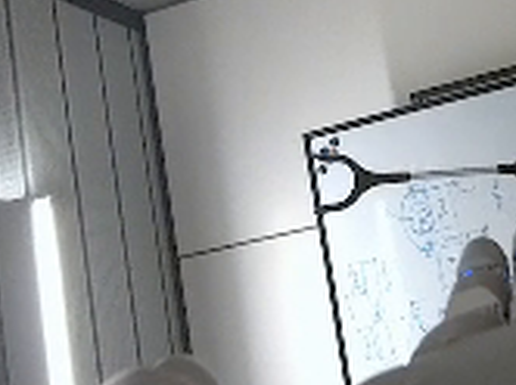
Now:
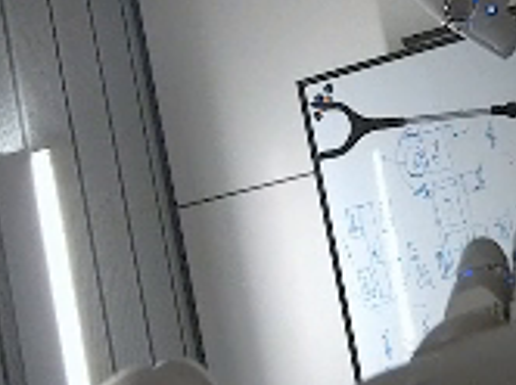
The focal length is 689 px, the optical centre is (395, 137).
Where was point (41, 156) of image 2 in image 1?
[43, 203]
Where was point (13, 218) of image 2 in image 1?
[11, 265]
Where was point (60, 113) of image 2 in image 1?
[65, 160]
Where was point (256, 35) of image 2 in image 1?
[264, 86]
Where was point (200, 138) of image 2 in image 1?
[204, 188]
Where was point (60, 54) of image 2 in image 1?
[67, 101]
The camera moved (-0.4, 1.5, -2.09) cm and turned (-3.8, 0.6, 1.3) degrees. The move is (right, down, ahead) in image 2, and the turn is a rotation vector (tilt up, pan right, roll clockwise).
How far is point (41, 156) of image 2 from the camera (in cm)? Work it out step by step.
Match in image 1: (43, 203)
Lens distortion: small
With the camera's turn undone = (43, 203) rotated by (3.8, -0.6, -1.3) degrees = (37, 165)
Parallax in y = 165 - 156 = 9 px, too small to triangulate
Depth by eye ~ 178.0 cm
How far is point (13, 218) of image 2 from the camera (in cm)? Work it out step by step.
Match in image 1: (11, 265)
Lens distortion: small, but non-square pixels can throw off triangulation
Depth by eye ~ 174.9 cm
